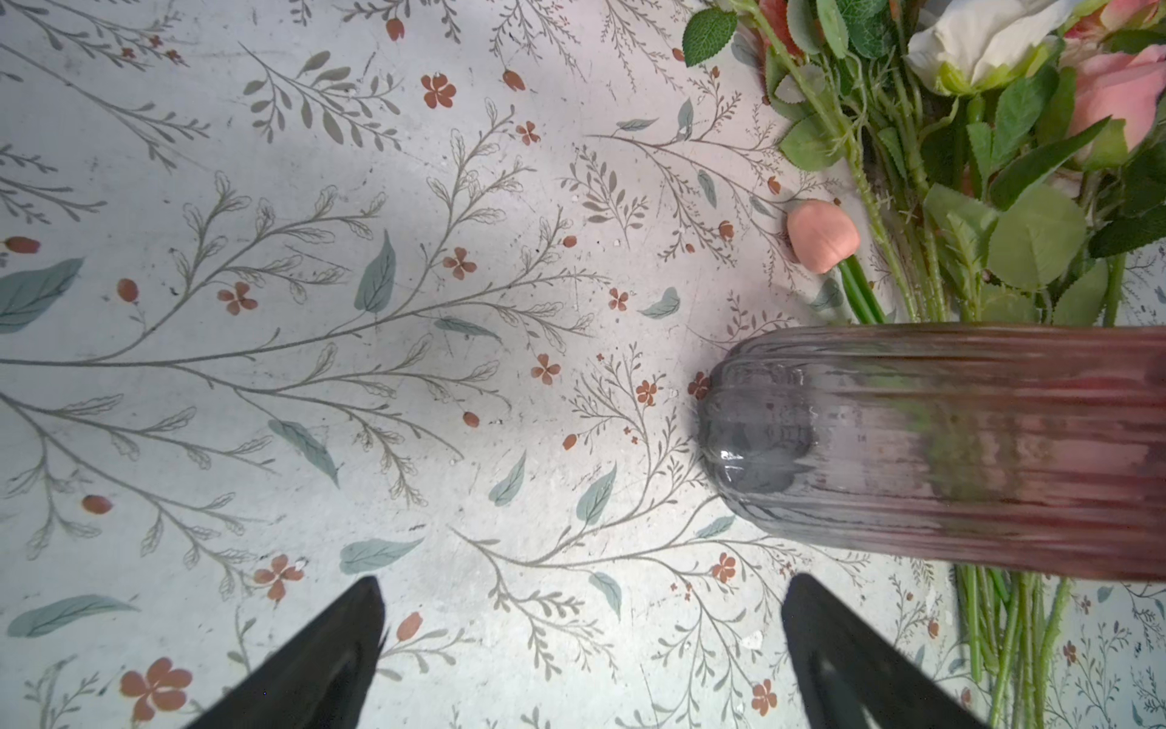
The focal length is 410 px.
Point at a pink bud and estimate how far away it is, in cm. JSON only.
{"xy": [823, 234], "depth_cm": 24.2}
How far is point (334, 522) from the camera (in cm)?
16.7
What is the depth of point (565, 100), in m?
0.221
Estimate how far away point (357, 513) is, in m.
0.170
